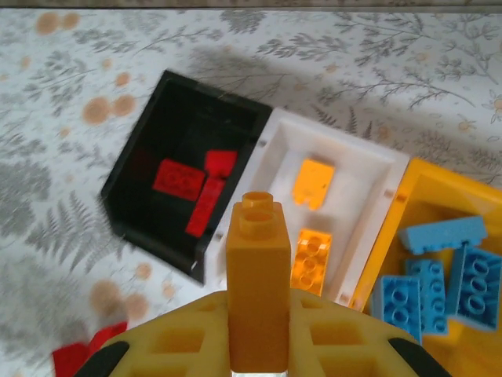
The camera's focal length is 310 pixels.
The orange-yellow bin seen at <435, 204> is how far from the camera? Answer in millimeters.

Looks like 290 millimeters.

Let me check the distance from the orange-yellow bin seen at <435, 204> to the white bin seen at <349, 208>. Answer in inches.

Around 3.1 inches, point to point.

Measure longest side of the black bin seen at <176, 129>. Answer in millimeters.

I'd put the black bin seen at <176, 129> at 175 millimeters.

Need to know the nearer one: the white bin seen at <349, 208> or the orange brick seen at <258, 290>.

The orange brick, it seems.

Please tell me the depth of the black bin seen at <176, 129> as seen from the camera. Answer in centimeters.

34.9 centimeters or so.

